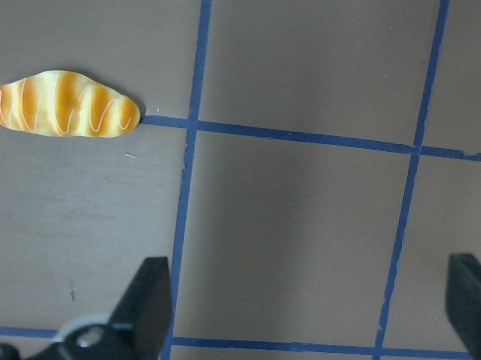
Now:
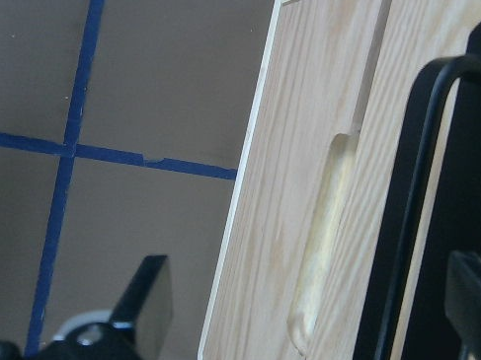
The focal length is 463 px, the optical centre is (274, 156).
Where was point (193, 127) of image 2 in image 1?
out of view
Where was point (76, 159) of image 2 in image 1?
[421, 156]
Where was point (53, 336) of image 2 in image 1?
[403, 280]
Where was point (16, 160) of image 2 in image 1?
[384, 158]
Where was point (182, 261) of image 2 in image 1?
out of view
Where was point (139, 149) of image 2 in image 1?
[461, 147]
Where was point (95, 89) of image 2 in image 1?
[433, 106]
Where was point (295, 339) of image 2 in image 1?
out of view
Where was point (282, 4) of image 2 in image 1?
out of view
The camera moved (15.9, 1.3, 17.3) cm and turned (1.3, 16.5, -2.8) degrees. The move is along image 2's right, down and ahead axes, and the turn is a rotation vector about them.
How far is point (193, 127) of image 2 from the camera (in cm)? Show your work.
Same point in image 1: out of view, so can't triangulate
Depth ≈ 37.7 cm
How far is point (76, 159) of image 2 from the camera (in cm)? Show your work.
Same point in image 1: (421, 156)
Lens distortion: small
Corrected for the turn = (421, 156) rotated by (-1.3, -16.5, 2.8) degrees = (283, 170)
Shift in x = 283 - 76 = 207 px
Pixels from centre = 283 - 274 = 9 px
Depth = (focal length · move right - pixels from centre · move ahead) / shift = (463 · 15.9 - 9 · 17.3) / 207 = (7361.7 - 155.7) / 207 = 7206 / 207 = 34.8 cm
